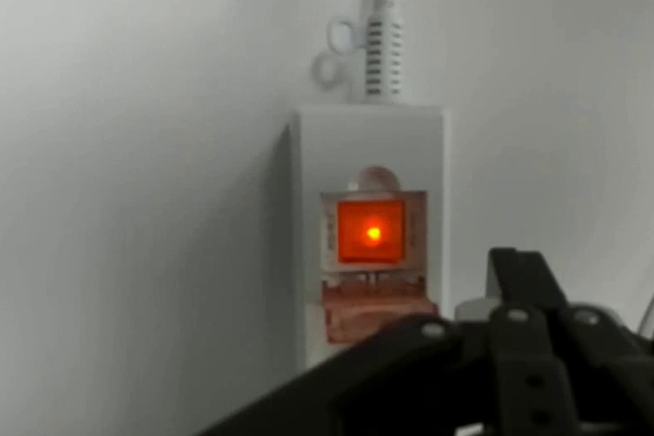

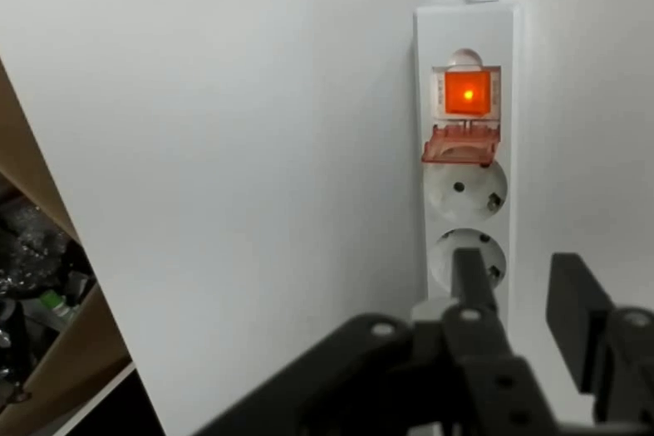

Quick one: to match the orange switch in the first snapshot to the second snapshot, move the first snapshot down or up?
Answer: up
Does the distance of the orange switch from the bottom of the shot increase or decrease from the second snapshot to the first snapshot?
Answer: decrease
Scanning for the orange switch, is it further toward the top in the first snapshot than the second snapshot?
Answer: no
